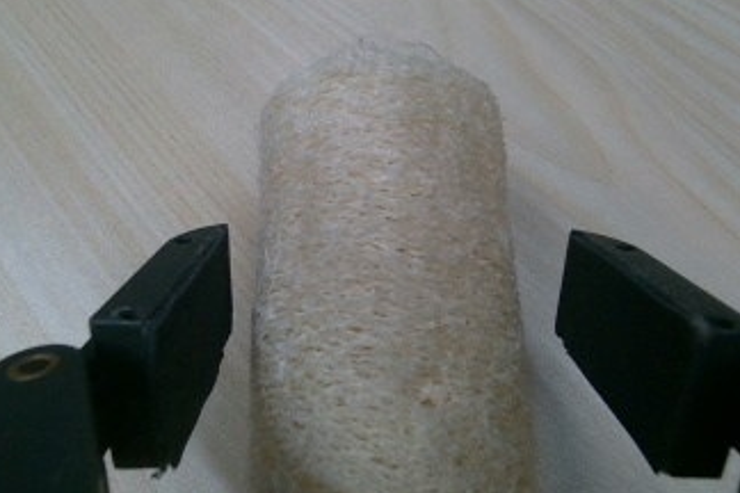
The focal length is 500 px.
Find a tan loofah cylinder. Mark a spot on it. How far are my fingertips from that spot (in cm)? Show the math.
Where the fingertips would meet: at (385, 250), depth ≈ 11.2 cm
Tan loofah cylinder: at (391, 407), depth ≈ 6.9 cm
Forward = object depth − fingertip depth = 6.9 − 11.2 = -4.3 cm
Right of the fingertips ≈ -0.3 cm
Down from the fingertips ≈ 1.9 cm
Distance = √(forward² + right² + down²) = √((-4.3)² + (-0.3)² + 1.9²) = 4.7 cm
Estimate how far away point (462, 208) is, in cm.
8.1
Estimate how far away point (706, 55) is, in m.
0.149
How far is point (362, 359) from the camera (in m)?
0.071
